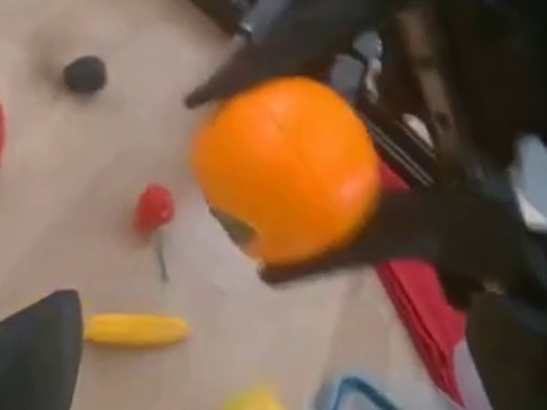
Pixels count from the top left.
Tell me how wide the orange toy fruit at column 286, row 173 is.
0.049 meters
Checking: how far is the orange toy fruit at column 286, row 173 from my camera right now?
0.152 meters
